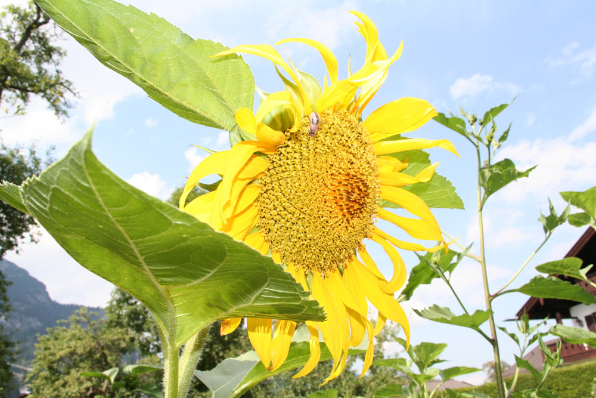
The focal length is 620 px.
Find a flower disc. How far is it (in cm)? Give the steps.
Pixel: (320, 193)
Endpoints: (300, 267), (341, 111)
Apparent size = √((341 − 300)² + (267 − 111)²) = 161 px
Physical size ≈ 10.8 cm
Distance = focal length × physical size ÷ apparent size = 620 × 10.8 ÷ 161 = 41.6 cm
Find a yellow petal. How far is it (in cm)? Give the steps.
Pixel: (271, 57)
Endpoints: (239, 45), (309, 104)
Apparent size = √((309 − 239)² + (104 − 45)²) = 92 px
Physical size ≈ 5.4 cm
Distance = focal length × physical size ÷ apparent size = 620 × 5.4 ÷ 92 = 36.4 cm
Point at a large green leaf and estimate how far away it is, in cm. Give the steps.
Pixel: (429, 188)
Endpoints: (390, 153), (462, 208)
Apparent size = √((462 − 390)² + (208 − 153)²) = 91 px
Physical size ≈ 6.9 cm
Distance = focal length × physical size ÷ apparent size = 620 × 6.9 ÷ 91 = 47.0 cm
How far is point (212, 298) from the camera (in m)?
0.319
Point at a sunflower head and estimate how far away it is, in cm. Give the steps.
Pixel: (323, 196)
Endpoints: (329, 378), (356, 14)
Apparent size = √((356 − 329)² + (378 − 14)²) = 365 px
Physical size ≈ 24.4 cm
Distance = focal length × physical size ÷ apparent size = 620 × 24.4 ÷ 365 = 41.4 cm
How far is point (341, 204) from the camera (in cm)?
41.6
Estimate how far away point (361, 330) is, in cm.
43.6
